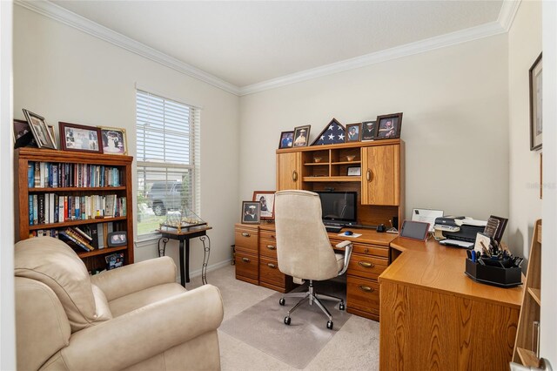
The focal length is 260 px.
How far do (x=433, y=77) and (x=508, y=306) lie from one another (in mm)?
2495

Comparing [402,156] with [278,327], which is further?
[402,156]

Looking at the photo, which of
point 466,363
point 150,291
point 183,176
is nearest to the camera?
point 466,363

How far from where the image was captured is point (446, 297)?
4.41ft

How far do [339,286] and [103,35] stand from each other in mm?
3844

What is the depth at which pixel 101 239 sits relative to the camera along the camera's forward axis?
97.4 inches

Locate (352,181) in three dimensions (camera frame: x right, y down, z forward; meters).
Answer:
(0.91, -0.05, 3.25)

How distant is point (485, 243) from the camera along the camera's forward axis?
69.4 inches

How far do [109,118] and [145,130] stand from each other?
437 mm

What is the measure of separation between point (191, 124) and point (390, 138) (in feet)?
8.50

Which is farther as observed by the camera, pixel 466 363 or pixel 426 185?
pixel 426 185

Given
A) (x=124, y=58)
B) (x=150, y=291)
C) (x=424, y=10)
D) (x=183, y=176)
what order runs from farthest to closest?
(x=183, y=176)
(x=124, y=58)
(x=424, y=10)
(x=150, y=291)

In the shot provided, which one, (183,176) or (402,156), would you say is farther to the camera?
(183,176)

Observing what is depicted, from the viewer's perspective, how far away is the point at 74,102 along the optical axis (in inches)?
98.2

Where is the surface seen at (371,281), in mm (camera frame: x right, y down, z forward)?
(880, 913, 2498)

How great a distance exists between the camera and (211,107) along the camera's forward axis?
12.8ft

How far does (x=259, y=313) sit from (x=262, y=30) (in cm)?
283

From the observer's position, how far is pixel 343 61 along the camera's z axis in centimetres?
338

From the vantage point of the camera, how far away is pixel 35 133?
2.03 m

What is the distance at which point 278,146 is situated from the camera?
391 cm

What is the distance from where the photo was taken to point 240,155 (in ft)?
14.4

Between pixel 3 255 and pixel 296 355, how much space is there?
201cm

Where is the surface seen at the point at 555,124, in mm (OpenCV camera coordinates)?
(518, -115, 492)
